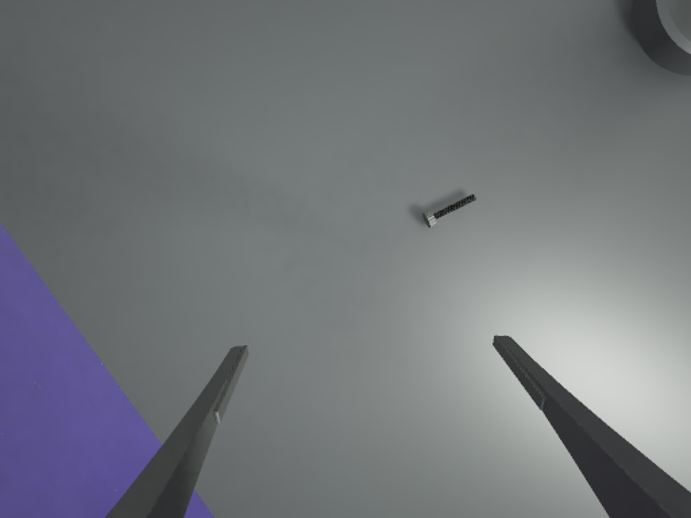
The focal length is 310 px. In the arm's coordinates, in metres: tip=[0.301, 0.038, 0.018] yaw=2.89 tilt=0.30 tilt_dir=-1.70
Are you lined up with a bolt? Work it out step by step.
Bolt: at (446, 211)
Going straight down, the gripper lands at: (364, 301)
Gap right in the picture ≈ 0.059 m
Gap up in the picture ≈ 0.064 m
Picture right, in the arm's axes = (cos(yaw), sin(yaw)) = (cos(2.89), sin(2.89)) = (-0.969, 0.249)
Picture up, in the arm's axes = (-sin(yaw), cos(yaw)) = (-0.249, -0.969)
Move = gap right · picture right + gap up · picture up = 0.059 · (-0.969, 0.249) + 0.064 · (-0.249, -0.969) = (-0.073, -0.047) m
Target = tip + move = (0.301, 0.038) + (-0.073, -0.047) = (0.228, -0.009) m
Distance to move = √((-0.073)² + (-0.047)²) = 0.087 m
Lined up (within 0.02 m)? 0.087 ≥ 0.02, so no
